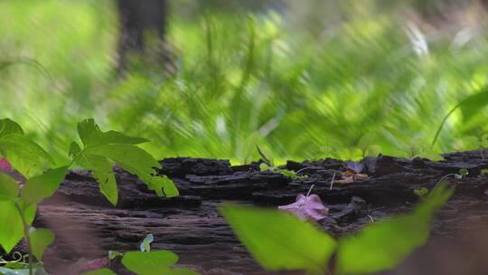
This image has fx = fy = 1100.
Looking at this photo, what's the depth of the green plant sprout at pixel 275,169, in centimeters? 82.2cm.
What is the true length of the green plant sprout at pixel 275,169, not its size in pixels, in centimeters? 4.5cm.
